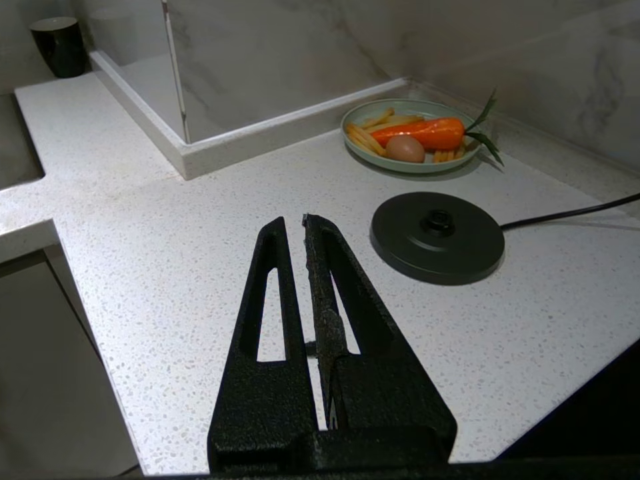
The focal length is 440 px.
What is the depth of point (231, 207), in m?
0.532
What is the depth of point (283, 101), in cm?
60.8
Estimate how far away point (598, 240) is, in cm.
45.9
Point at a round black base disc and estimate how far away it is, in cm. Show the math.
Pixel: (437, 237)
Edge pixels: (371, 223), (503, 253)
Apparent size = √((503 - 371)² + (253 - 223)²) = 135 px
Actual size ≈ 13.4 cm
Distance = focal length × actual size / apparent size = 440 × 13.4 / 135 = 43.7 cm
